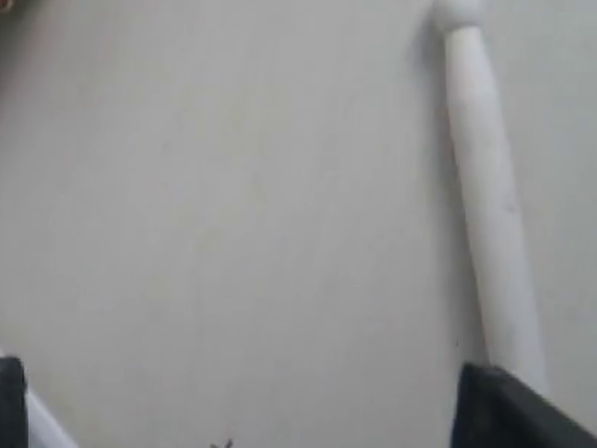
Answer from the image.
camera-to-point at column 257, row 87 distance: 23 centimetres.
camera-to-loose drumstick at column 493, row 206 distance: 22 centimetres.
camera-to-point at column 324, row 415 distance: 22 centimetres.
camera-to-point at column 209, row 414 distance: 22 centimetres.
camera-to-point at column 20, row 57 distance: 24 centimetres.
camera-to-point at column 479, row 293 distance: 21 centimetres.
true distance the loose drumstick at column 493, row 206 to the point at column 324, row 415: 8 centimetres.
